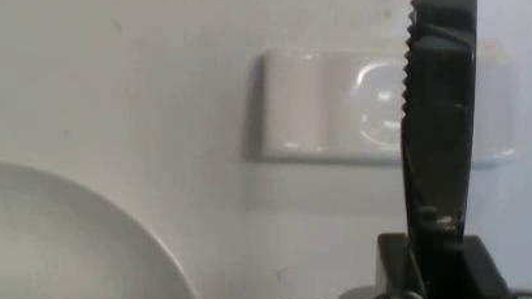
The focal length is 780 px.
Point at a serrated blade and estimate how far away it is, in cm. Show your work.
Pixel: (444, 87)
Edges: (408, 41), (477, 44)
Apparent span = sqrt((477 - 408)^2 + (44 - 41)^2) = 69 px
True span ≈ 1.5 cm
Distance from the camera = focal length * true span / apparent span = 780 * 1.5 / 69 = 17.0 cm
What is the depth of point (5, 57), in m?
0.320
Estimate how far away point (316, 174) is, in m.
0.334
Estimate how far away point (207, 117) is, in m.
0.329
